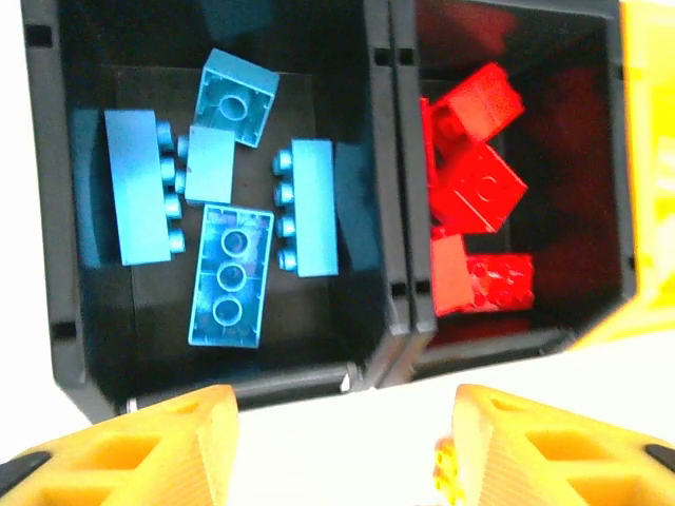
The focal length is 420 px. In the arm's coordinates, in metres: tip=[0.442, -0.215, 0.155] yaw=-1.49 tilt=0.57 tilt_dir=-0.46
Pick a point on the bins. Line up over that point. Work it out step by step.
Bins: at (382, 211)
Where the gripper would land: (265, 328)
Offset right in the image ≈ 0.033 m
Offset up in the image ≈ 0.052 m
Image right, in the arm's axes = (cos(yaw), sin(yaw)) = (cos(-1.49), sin(-1.49)) = (0.081, -0.997)
Image up, in the arm's axes = (-sin(yaw), cos(yaw)) = (0.997, 0.081)
Move = offset right × image right + offset up × image up = 0.033 × (0.081, -0.997) + 0.052 × (0.997, 0.081) = (0.055, -0.029) m
Goal = tip + move = (0.442, -0.215) + (0.055, -0.029) = (0.497, -0.244) m
Length of the move = √(0.055² + (-0.029)²) = 0.062 m
Lined up before the move (within 0.02 m)? 0.062 ≥ 0.02, so no
